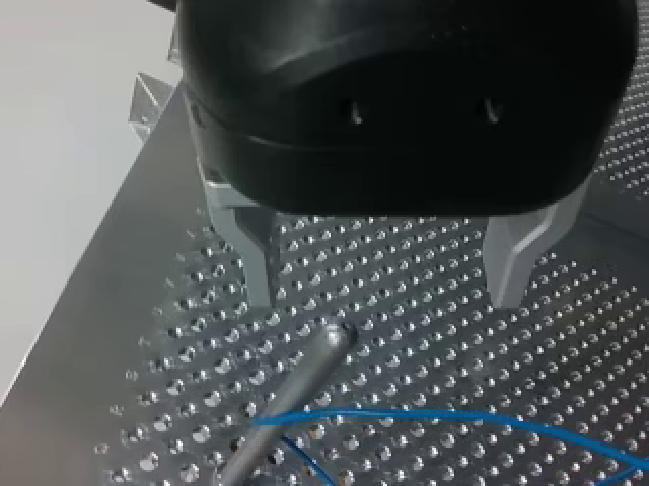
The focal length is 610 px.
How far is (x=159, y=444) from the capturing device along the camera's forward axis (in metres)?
0.304

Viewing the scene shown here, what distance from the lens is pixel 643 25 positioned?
886 mm

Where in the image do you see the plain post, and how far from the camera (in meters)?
(313, 369), 0.200 meters

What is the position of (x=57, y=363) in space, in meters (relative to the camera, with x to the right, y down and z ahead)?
(-0.133, 0.060, 0.310)

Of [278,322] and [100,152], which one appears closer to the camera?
[278,322]

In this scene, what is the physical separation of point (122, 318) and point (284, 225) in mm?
127

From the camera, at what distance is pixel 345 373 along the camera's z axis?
366 millimetres

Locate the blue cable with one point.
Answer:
(471, 418)

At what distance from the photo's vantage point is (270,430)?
9.55 inches

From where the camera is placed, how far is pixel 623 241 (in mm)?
550

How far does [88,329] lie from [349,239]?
0.183 meters

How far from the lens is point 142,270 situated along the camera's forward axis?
0.359 m

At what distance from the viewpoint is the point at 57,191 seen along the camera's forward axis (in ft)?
1.224

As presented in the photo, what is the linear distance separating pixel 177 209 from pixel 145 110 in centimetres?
10.3

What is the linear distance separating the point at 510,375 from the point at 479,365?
0.88 inches

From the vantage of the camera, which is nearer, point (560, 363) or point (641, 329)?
point (560, 363)

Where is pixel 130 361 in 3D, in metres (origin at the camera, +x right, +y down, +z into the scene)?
(-0.101, 0.062, 0.324)

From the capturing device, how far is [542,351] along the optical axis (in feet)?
1.425

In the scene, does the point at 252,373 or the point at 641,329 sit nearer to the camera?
the point at 252,373
